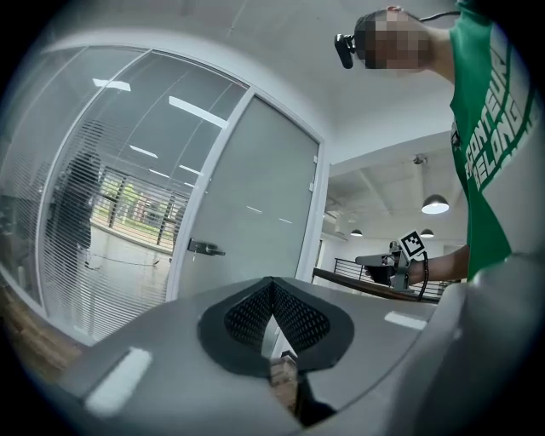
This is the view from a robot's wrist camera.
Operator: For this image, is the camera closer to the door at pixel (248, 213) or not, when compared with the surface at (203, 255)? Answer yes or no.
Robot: No
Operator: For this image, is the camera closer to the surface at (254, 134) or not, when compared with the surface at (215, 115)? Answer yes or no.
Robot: No
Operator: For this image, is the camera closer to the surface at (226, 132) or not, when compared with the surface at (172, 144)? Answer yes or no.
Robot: No
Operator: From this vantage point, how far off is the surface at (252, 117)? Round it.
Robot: Around 83 centimeters
